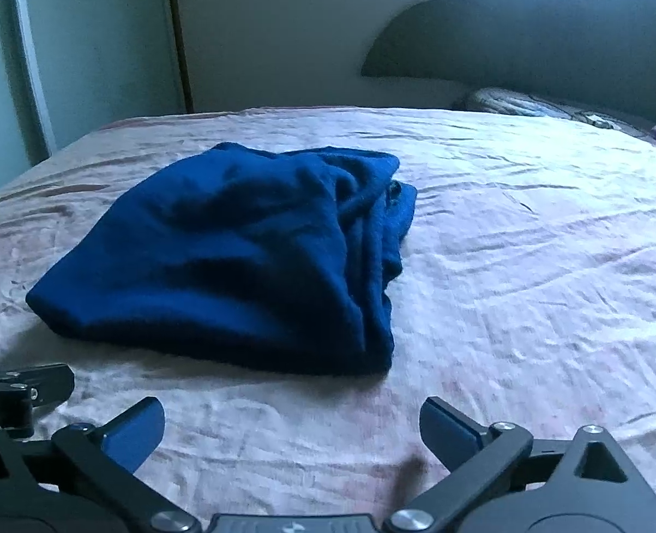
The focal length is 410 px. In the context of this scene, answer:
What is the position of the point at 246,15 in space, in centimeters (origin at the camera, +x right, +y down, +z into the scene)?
(-29.4, -100.0, 136.9)

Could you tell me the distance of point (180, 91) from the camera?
1.555m

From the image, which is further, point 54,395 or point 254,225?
point 254,225

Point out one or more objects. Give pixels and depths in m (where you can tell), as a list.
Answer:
- patterned pillow (543, 105)
- garment (243, 263): 0.222 m

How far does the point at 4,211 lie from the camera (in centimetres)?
41.4

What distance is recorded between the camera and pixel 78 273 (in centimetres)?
21.6

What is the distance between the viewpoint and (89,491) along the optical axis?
0.060 m

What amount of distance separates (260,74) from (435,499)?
1.671 metres

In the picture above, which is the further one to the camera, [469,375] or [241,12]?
[241,12]

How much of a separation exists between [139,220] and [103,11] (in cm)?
126.1

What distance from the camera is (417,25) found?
1273 mm

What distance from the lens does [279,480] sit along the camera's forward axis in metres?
0.138

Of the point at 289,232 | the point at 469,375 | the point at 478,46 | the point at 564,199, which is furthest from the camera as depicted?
the point at 478,46

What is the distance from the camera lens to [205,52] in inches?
58.09

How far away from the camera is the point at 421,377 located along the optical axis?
0.181 meters

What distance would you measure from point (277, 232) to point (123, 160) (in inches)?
16.16

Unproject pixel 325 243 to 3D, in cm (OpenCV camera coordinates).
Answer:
(-0.1, -1.2, 21.5)

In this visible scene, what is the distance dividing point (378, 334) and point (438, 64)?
1.436 m
